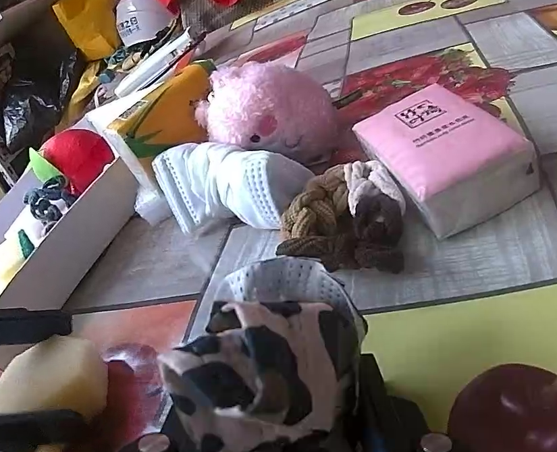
[INFO] pixel column 401, row 73 depth (from camera): 28 cm
[INFO] line length pixel column 348, row 102 to pixel column 52, row 216: 24 cm
[INFO] pixel column 137, row 21/pixel column 348, row 102 farther from lens: Pixel column 137, row 21
[INFO] estimated depth of pixel column 422, row 23: 34 cm
[INFO] camera depth of pixel column 52, row 216: 30 cm
[INFO] sensor-to-pixel column 179, row 179 distance: 22 cm
[INFO] pixel column 271, row 288 z distance from camera: 11 cm
